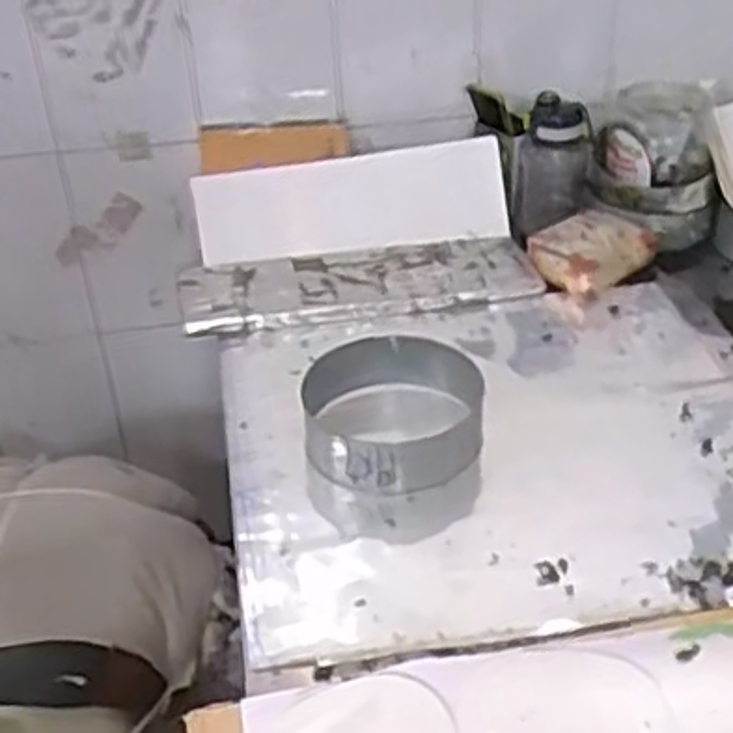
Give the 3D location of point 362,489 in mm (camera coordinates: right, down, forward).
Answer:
(-4, 127, 1109)

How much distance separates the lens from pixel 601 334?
144.2 centimetres

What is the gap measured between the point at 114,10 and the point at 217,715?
995 mm

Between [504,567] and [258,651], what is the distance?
9.79 inches

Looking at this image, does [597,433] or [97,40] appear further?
[97,40]

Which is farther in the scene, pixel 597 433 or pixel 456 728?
pixel 597 433

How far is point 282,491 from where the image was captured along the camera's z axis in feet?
3.703

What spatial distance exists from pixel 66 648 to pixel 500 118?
916mm

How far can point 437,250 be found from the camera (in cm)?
148.0

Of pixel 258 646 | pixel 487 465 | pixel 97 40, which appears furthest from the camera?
pixel 97 40

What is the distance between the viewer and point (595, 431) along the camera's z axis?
1178mm

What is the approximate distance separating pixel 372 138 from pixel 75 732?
2.980 feet

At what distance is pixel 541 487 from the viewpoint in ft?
3.643

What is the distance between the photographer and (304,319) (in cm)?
136.5

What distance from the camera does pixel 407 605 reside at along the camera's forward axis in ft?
3.230

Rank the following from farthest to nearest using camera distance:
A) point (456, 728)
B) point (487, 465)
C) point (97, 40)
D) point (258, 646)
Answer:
1. point (97, 40)
2. point (487, 465)
3. point (258, 646)
4. point (456, 728)

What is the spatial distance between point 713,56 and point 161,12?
2.624 ft

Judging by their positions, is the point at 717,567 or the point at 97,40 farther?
the point at 97,40

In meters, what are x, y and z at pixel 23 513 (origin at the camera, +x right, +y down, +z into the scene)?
(-0.407, 0.175, 1.288)

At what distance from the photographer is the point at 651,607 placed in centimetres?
97.4

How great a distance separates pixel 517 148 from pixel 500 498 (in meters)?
0.628

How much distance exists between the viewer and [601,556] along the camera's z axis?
1.030 metres

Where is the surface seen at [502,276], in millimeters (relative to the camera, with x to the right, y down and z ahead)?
(181, -119, 1437)
